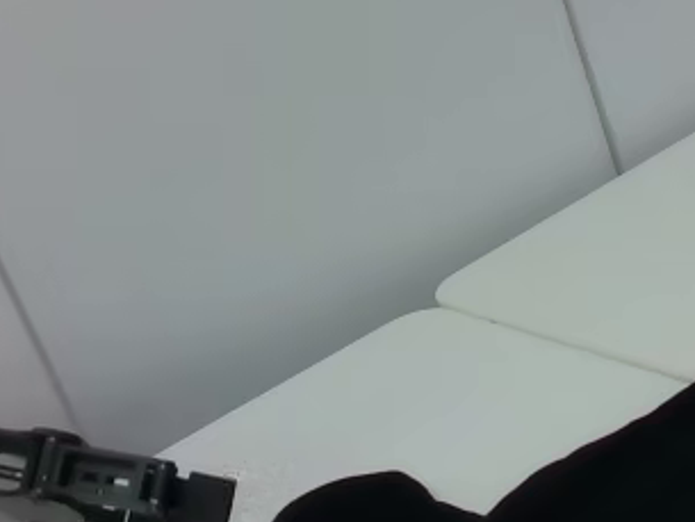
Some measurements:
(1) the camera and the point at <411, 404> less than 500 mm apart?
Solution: no
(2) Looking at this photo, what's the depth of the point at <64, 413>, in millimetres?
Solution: Close to 825 mm.
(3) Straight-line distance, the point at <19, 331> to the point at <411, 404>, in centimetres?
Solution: The distance is about 24.0 cm.
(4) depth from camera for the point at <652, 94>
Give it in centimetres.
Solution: Close to 93.7 cm.
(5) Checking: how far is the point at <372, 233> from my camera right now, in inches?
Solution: Depth: 34.3 in.
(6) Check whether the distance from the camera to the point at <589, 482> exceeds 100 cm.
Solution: no
